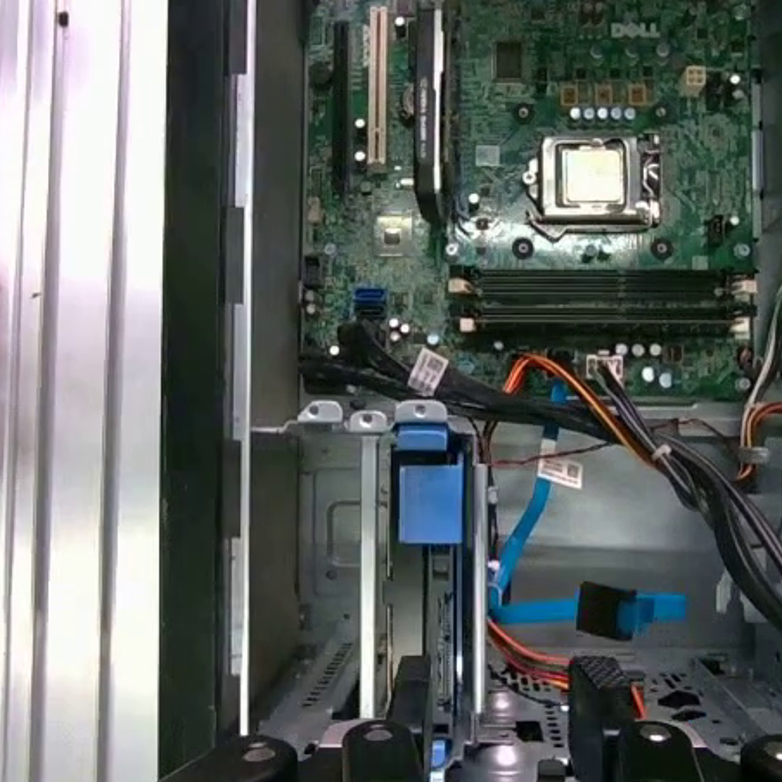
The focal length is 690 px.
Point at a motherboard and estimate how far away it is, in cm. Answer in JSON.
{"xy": [530, 165], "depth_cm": 37.4}
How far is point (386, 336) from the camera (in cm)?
37.2
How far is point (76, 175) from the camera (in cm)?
40.1
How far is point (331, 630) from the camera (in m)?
0.384
